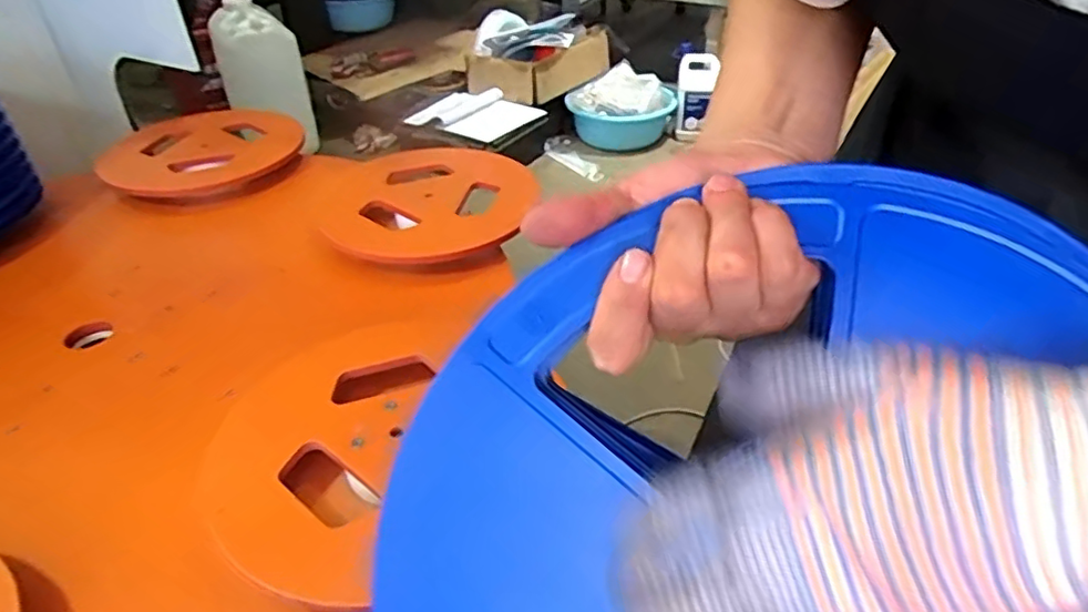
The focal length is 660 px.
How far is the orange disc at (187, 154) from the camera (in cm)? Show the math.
Endpoints: (97, 175), (305, 134)
Real span: about 30.9 cm
Apparent span = sqrt((305 - 97)^2 + (175 - 134)^2) = 212 px
Distance from the camera = focal length * real span / apparent span = 660 * 30.9 / 212 = 96.2 cm
